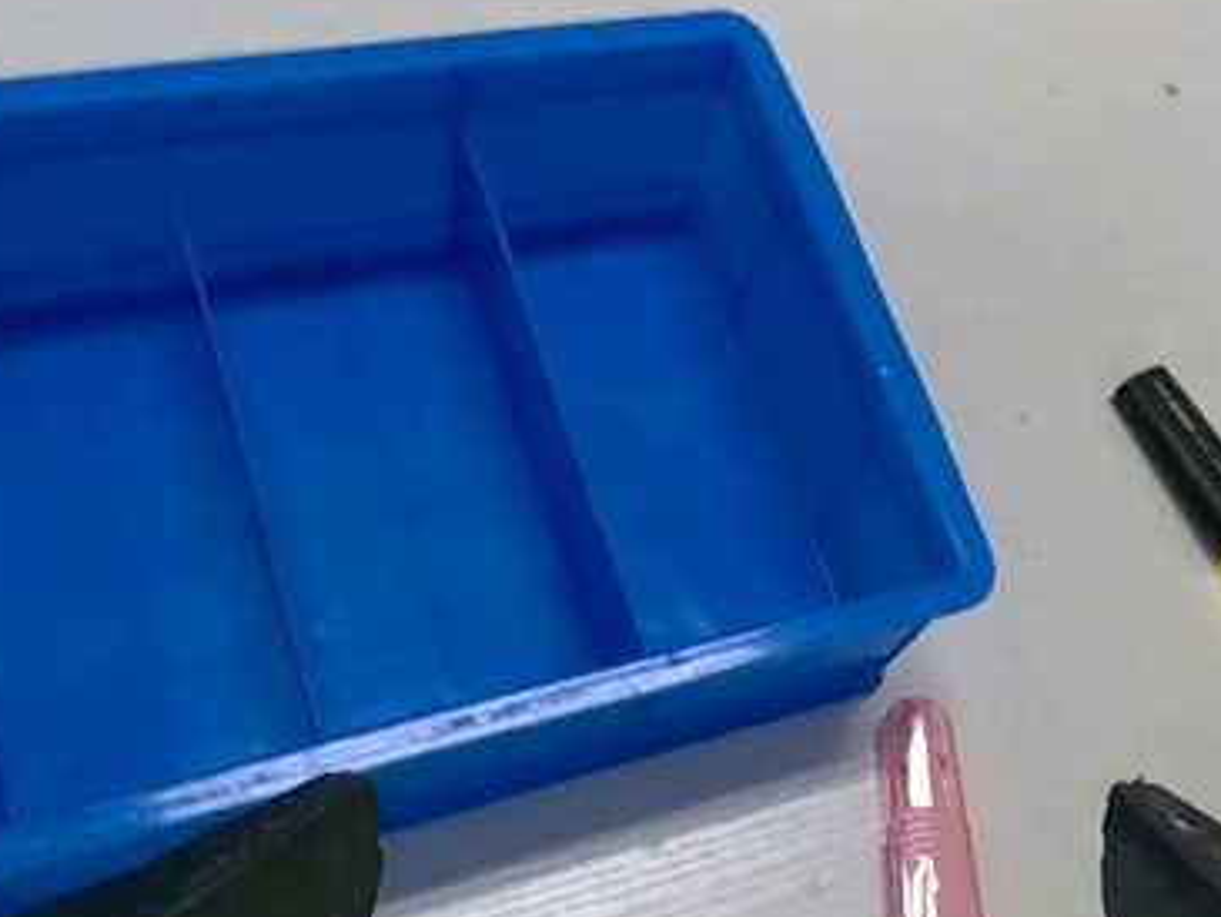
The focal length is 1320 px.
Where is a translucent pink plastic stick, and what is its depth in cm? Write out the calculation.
Pixel: (934, 911)
Endpoints: (889, 844), (969, 838)
Apparent span = √((969 - 889)² + (844 - 838)²) = 80 px
True span ≈ 2.5 cm
Distance from the camera = focal length · true span / apparent span = 1320 · 2.5 / 80 = 41.2 cm
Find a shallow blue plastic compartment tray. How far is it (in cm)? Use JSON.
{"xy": [429, 420], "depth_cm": 40.6}
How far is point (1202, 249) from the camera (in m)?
0.52
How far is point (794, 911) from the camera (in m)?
0.39
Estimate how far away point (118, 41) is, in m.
0.43
